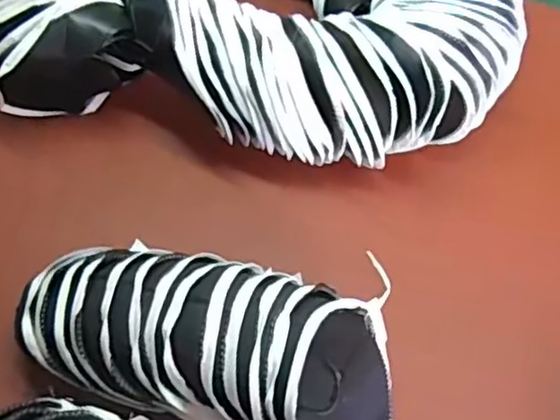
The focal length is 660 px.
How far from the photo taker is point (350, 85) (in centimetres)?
85.3

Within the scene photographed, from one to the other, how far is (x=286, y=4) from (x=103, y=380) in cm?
76.2

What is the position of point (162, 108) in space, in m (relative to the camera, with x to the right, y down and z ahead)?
(-0.169, -0.148, 0.948)

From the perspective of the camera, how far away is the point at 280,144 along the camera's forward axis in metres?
0.903

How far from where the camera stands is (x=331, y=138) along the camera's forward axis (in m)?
0.873

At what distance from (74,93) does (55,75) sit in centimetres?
4.2

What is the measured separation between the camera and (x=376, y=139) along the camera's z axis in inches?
34.33

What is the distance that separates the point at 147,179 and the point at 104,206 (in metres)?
0.090

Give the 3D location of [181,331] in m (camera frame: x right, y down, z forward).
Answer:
(-0.097, 0.118, 0.655)

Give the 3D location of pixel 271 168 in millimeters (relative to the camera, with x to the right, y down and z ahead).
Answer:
(-12, -60, 923)

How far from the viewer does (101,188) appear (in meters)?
1.022

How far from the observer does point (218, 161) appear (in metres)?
0.922

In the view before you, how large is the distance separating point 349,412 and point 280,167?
13.88 inches

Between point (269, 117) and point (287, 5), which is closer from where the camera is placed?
point (269, 117)

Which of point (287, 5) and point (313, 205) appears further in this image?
point (287, 5)

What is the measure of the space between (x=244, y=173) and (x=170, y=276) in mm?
267

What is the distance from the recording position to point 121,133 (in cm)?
100.3

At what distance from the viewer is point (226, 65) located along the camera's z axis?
856mm

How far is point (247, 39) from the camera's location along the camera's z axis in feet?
2.816

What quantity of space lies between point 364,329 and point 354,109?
0.288 m
